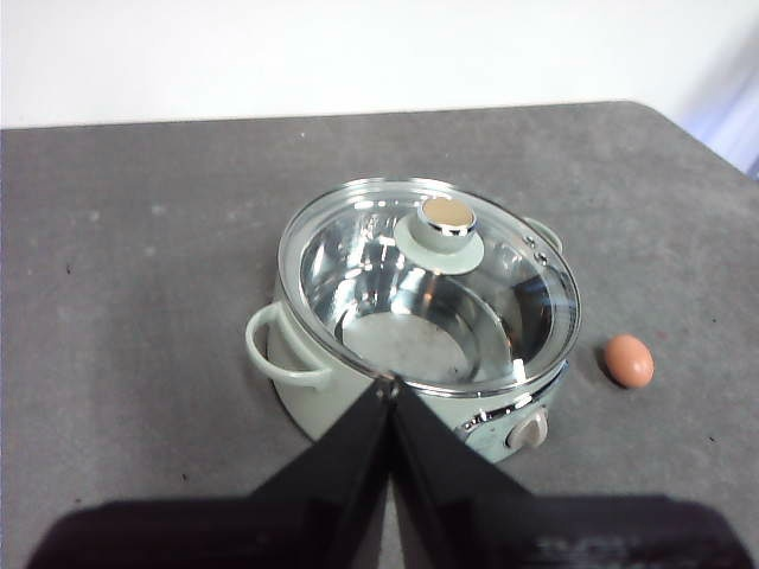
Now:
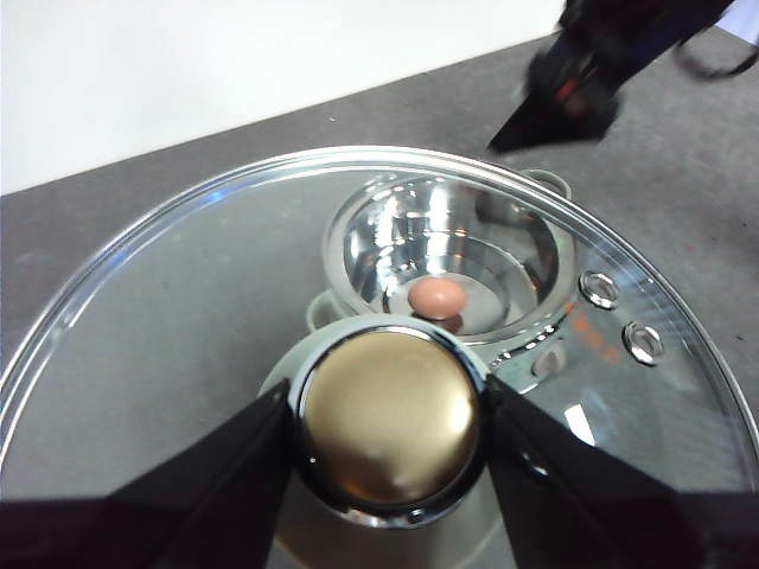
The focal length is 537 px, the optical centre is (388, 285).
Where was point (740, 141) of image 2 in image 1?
[709, 239]
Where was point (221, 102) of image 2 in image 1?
[183, 88]
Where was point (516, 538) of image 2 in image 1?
on the gripper
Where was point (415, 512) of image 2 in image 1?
moved
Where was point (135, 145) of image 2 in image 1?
[71, 112]
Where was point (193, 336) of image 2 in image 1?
[89, 337]
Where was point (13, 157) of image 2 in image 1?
out of view
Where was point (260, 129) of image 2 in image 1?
[221, 128]
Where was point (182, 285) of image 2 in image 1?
[88, 274]
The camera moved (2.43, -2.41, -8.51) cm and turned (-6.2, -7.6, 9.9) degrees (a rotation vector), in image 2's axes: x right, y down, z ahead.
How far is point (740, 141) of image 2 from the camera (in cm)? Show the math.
Same point in image 1: (709, 239)
Lens distortion: small
Without the rotation = (709, 239) rotated by (6.2, 7.6, -9.9) degrees = (803, 104)
Parallax in x = 803 - 740 = 63 px
Pixels from centre = 803 - 388 = 415 px
Depth = (focal length * move right - pixels from centre * move ahead) / parallax = (537 * 2.43 - 415 * (-8.51)) / 63 = (1304.91 - (-3531.65)) / 63 = 4836.56 / 63 = 76.8 cm
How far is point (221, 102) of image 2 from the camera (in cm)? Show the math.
Same point in image 1: (183, 88)
Lens distortion: small
Without the rotation = (183, 88) rotated by (6.2, 7.6, -9.9) degrees = (219, 63)
Parallax in y = 63 - 102 = -39 px
Pixels from centre = 63 - 285 = -222 px
Depth = (focal length * move down - pixels from centre * move ahead) / parallax = (537 * (-2.41) - (-222) * (-8.51)) / (-39) = (-1294.17 - 1889.22) / (-39) = -3183.39 / (-39) = 81.6 cm
